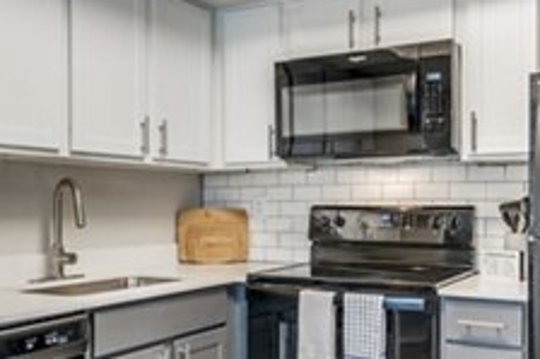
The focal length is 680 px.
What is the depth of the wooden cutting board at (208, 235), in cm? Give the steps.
Endpoints: (175, 235), (249, 235)
Actual size ≈ 38.3 cm
Size in the image = 249 − 175 = 74 px
Depth = focal length × actual size / size in the image = 680 × 38.3 / 74 = 351.9 cm
